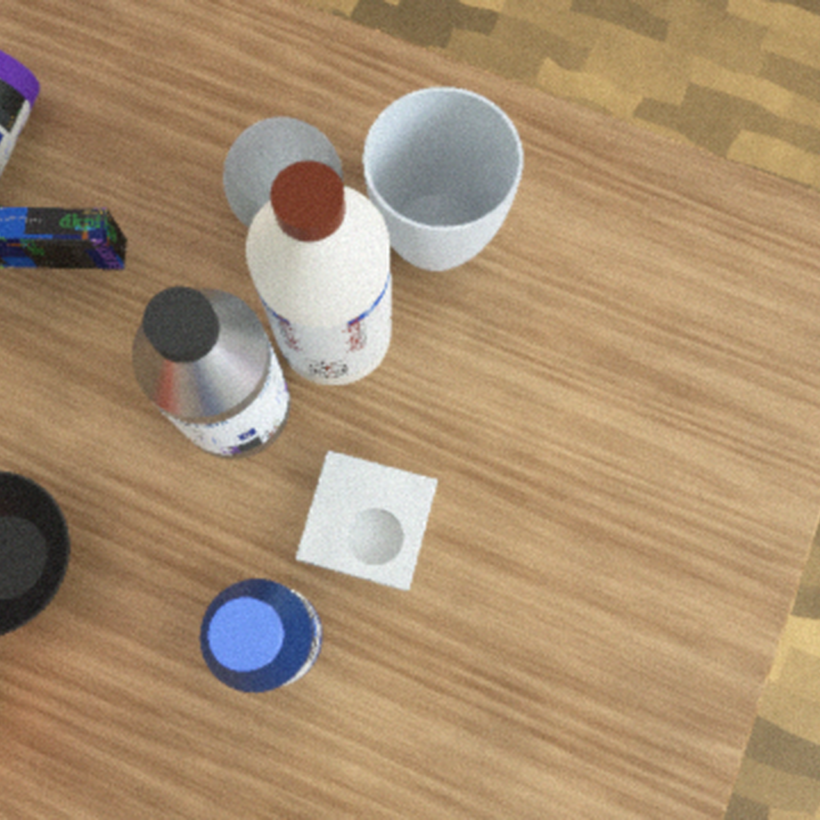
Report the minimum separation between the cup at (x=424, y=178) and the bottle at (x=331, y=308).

Approx. 1.2 cm.

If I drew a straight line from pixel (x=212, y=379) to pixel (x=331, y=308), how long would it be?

Approx. 6.1 cm.

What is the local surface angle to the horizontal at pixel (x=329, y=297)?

Approx. 59 deg.

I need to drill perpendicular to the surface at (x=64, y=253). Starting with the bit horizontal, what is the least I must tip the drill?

Approx. 0 deg.

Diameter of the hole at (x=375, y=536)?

Approx. 3.0 cm.

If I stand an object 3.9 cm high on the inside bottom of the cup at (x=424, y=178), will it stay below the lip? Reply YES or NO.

YES.

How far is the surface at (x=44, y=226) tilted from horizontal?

Approx. 1 deg.

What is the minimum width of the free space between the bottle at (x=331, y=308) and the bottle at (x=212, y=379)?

Approx. 0.6 cm.

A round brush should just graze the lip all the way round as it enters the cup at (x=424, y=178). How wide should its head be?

Approx. 7.5 cm.

